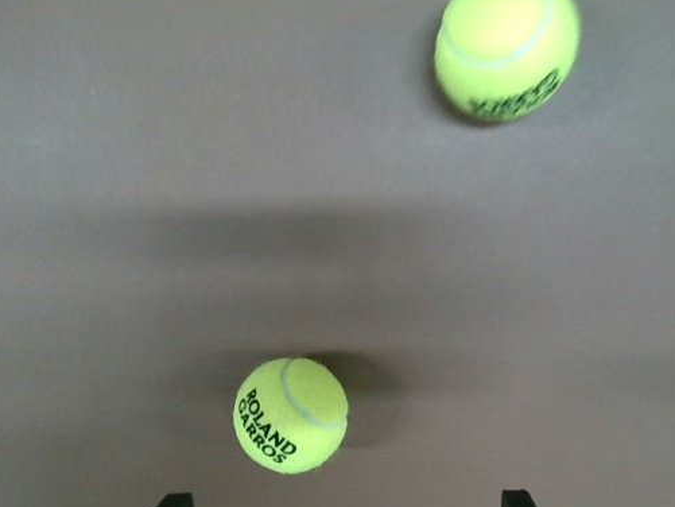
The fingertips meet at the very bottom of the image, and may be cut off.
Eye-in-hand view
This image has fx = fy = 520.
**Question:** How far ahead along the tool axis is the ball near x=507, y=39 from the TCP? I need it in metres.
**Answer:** 0.086 metres.

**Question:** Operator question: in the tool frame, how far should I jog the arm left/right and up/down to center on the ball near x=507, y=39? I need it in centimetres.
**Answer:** 6.7 centimetres right / 17.2 centimetres up.

